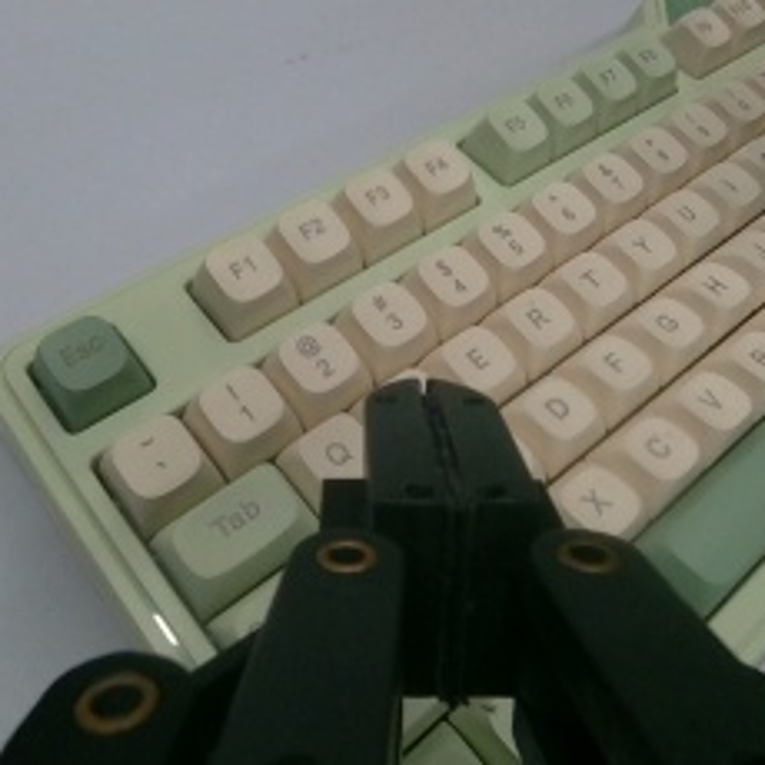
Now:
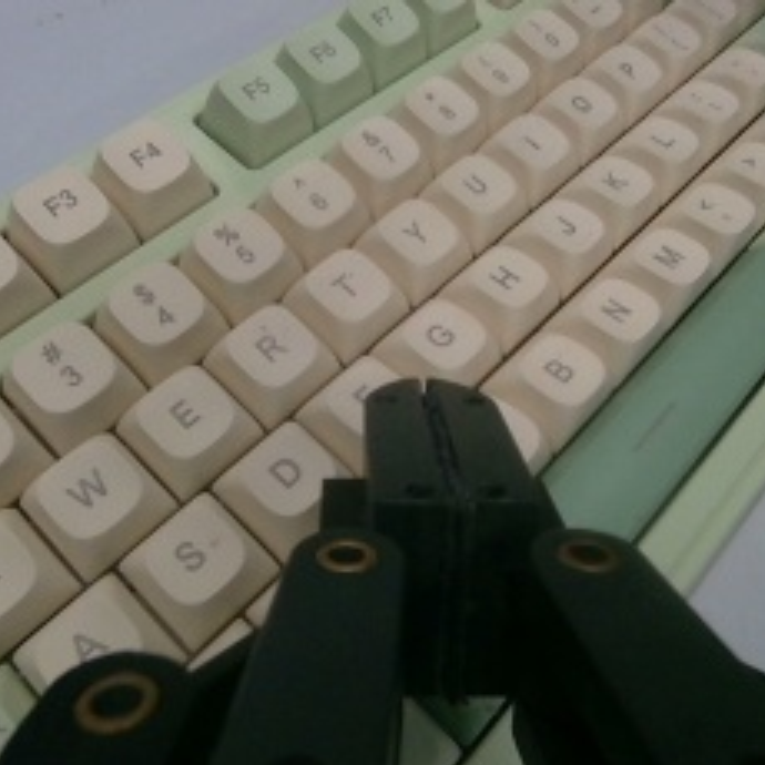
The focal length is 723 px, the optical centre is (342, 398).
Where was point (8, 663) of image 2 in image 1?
hidden
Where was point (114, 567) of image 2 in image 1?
hidden
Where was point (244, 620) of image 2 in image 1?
hidden
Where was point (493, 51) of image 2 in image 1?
[698, 111]
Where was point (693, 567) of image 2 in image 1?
out of view
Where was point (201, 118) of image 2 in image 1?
[463, 145]
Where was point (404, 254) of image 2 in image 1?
[634, 259]
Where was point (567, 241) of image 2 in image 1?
[762, 262]
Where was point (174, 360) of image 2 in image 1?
[464, 320]
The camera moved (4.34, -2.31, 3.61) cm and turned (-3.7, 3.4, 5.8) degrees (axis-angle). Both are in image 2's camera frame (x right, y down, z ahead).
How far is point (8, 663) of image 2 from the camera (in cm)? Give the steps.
Same point in image 1: hidden, so can't triangulate
Estimated depth: about 10.0 cm
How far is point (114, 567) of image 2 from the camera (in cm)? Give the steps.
Same point in image 1: hidden, so can't triangulate
Estimated depth: about 10.8 cm
